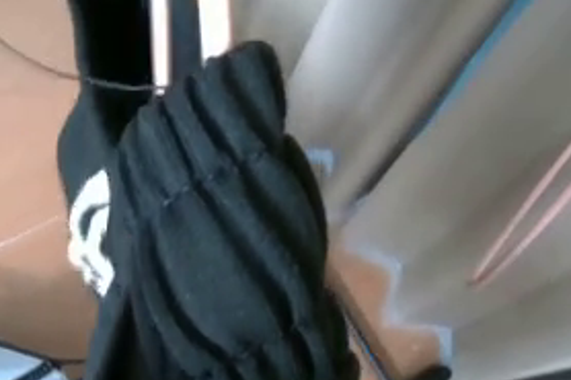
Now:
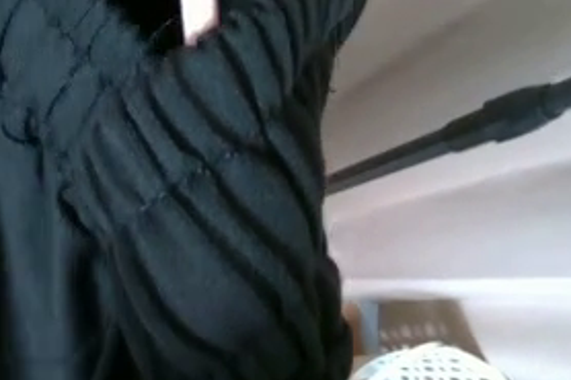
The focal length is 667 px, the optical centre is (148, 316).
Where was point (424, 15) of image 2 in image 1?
out of view
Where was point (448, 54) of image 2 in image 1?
out of view
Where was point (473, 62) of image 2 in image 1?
out of view
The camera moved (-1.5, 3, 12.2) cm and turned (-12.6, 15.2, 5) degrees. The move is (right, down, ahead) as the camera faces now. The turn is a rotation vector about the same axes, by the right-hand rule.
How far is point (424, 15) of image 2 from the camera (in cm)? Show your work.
In image 1: out of view, so can't triangulate
Estimated depth ≈ 77.6 cm
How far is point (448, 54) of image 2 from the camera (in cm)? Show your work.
In image 1: out of view, so can't triangulate
Estimated depth ≈ 77.9 cm
